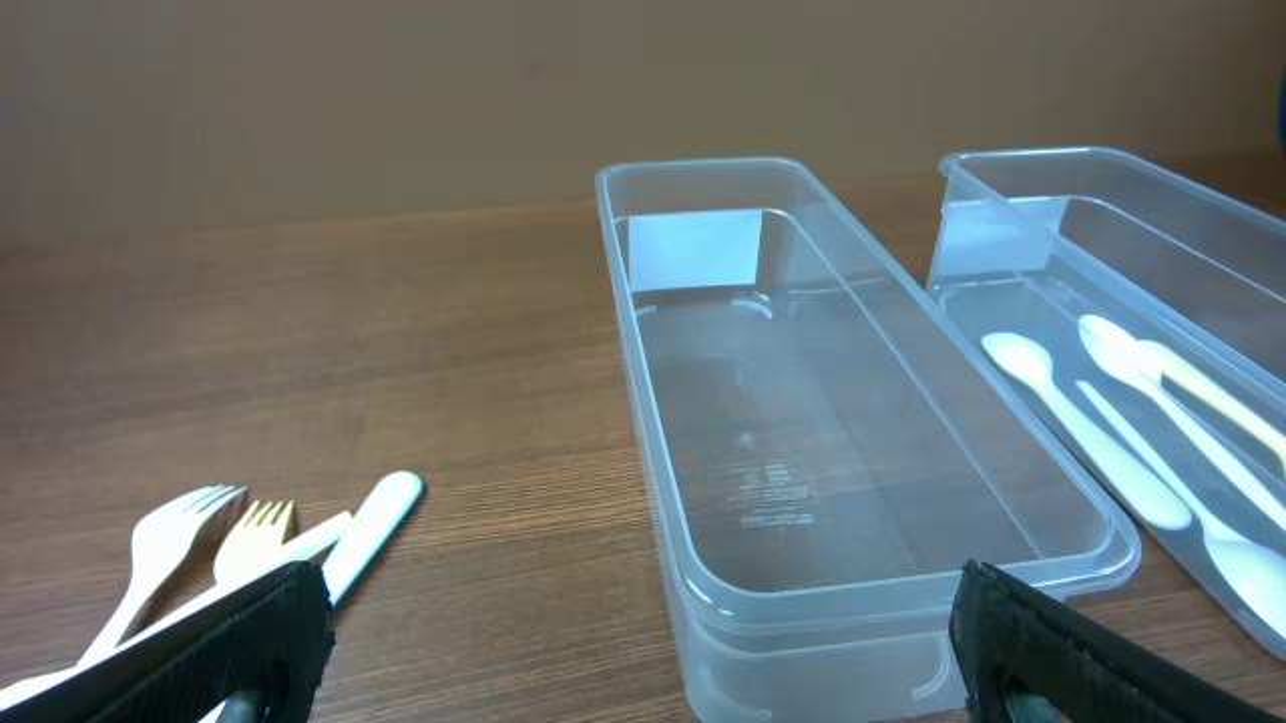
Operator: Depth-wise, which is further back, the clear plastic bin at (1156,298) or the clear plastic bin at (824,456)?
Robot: clear plastic bin at (1156,298)
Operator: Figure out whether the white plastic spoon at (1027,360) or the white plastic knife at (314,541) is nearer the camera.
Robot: white plastic knife
